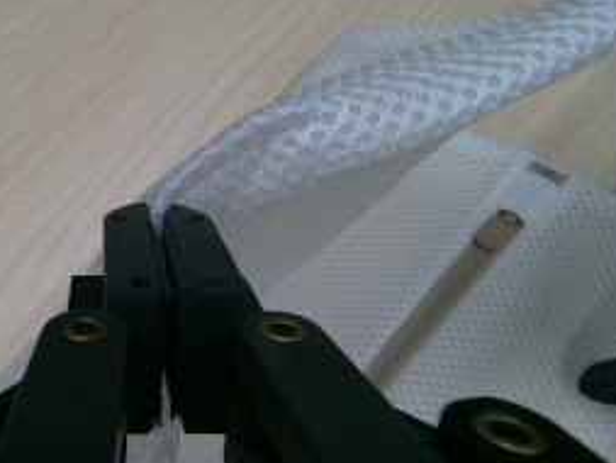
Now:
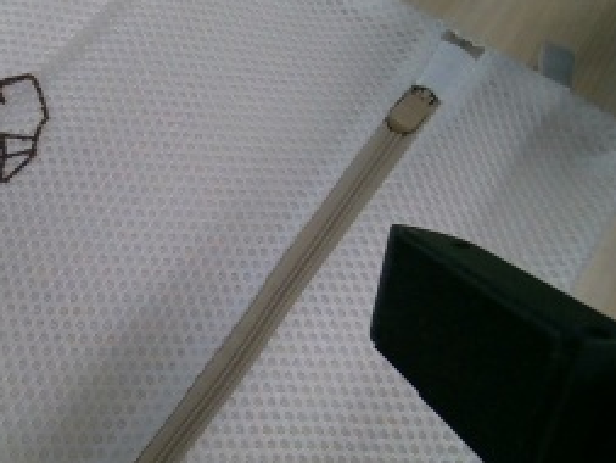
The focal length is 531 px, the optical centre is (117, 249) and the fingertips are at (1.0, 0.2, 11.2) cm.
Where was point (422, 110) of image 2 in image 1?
[507, 231]
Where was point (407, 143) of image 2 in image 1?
[492, 259]
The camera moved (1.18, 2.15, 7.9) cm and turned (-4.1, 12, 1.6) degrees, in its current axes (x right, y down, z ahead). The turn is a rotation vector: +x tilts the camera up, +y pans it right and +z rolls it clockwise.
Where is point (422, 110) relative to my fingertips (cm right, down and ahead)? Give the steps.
Same point in image 1: (507, 231)
Lens distortion: small
Corrected for the turn = (507, 231) rotated by (4.1, -12, -1.6) degrees = (357, 189)
Disparity in y = 189 - 110 = 79 px
Pixels from centre = 189 - 249 = -60 px
Depth = (focal length * move down - pixels from centre * move ahead) / disparity = (531 * 2.15 - (-60) * 7.9) / 79 = (1141.65 - (-474)) / 79 = 1615.65 / 79 = 20.5 cm
Right of the camera ≈ 12.0 cm
Down from the camera ≈ -5.4 cm
Offset = (right, down, depth) - fingertips = (12.0, -5.4, 20.5) - (1.0, 0.2, 11.2) = (11.0, -5.6, 9.3) cm
Between the fingers? no
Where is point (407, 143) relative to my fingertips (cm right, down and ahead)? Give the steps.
Same point in image 1: (492, 259)
Lens distortion: small
Corrected for the turn = (492, 259) rotated by (4.1, -12, -1.6) degrees = (345, 214)
Disparity in y = 214 - 143 = 71 px
Pixels from centre = 214 - 249 = -35 px
Depth = (focal length * move down - pixels from centre * move ahead) / disparity = (531 * 2.15 - (-35) * 7.9) / 71 = (1141.65 - (-276.5)) / 71 = 1418.15 / 71 = 20.0 cm
Right of the camera = (x - centre x) * depth / focal length = (407 - 117) * 20.0 / 531 = 10.9 cm
Down from the camera = (y - centre y) * depth / focal length = (143 - 249) * 20.0 / 531 = -4.0 cm
Offset = (right, down, depth) - fingertips = (10.9, -4.0, 20.0) - (1.0, 0.2, 11.2) = (9.9, -4.2, 8.8) cm
Between the fingers? no
